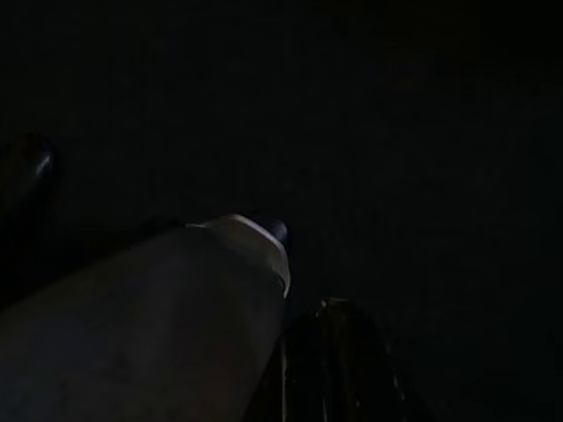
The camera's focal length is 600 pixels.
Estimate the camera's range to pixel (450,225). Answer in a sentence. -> Pixel (450,225) sits about 23.9 in away.
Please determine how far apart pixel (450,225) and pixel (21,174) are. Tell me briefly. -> About 17.2 in, straight-line.
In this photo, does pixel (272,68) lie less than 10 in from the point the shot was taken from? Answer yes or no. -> no
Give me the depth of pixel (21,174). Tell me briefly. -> 23.5 in.
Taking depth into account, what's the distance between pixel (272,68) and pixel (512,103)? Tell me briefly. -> ~9.7 in
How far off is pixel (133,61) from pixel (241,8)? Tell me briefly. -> Estimated: 5.0 in.
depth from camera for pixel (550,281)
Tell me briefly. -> Roughly 23.8 in from the viewpoint.
